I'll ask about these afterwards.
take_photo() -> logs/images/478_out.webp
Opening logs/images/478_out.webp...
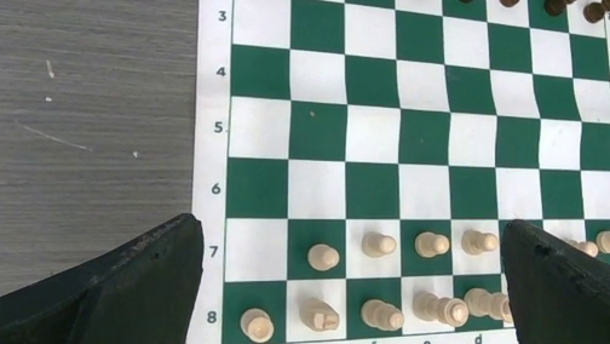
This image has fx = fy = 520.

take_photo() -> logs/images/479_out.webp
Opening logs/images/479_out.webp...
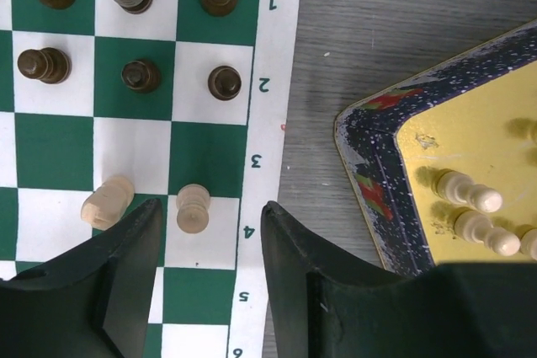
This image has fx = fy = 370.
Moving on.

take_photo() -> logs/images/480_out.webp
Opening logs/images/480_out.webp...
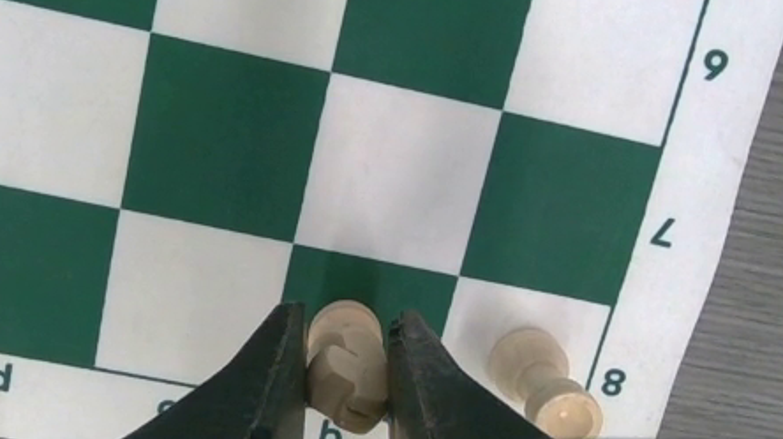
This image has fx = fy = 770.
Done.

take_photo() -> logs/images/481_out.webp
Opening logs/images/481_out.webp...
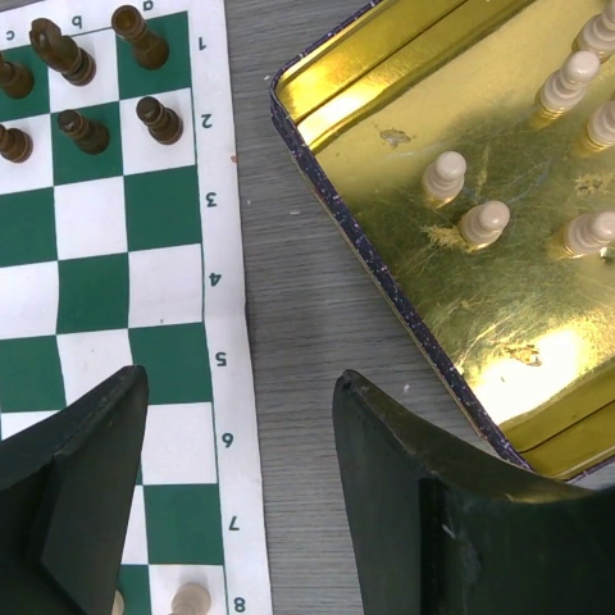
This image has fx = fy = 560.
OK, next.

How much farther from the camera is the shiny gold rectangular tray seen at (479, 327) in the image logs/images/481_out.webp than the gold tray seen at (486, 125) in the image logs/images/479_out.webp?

0.045 m

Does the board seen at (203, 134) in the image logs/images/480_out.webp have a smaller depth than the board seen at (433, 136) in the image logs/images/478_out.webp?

Yes

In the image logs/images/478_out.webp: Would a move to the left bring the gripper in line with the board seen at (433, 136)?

No

